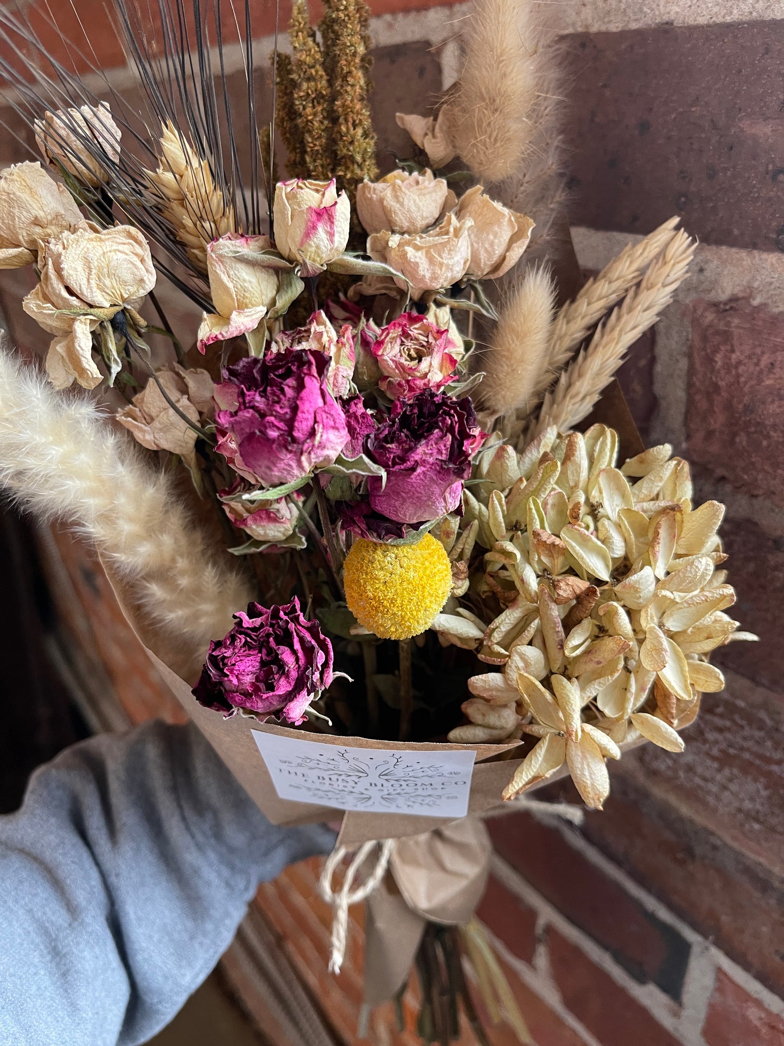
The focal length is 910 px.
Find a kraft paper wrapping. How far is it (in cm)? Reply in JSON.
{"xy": [258, 773], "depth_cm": 35.2}
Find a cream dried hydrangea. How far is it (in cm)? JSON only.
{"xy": [584, 603], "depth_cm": 29.2}
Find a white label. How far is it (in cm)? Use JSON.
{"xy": [369, 776], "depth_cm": 32.1}
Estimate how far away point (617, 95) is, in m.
0.360
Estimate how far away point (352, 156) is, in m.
0.309
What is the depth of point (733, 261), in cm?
34.9
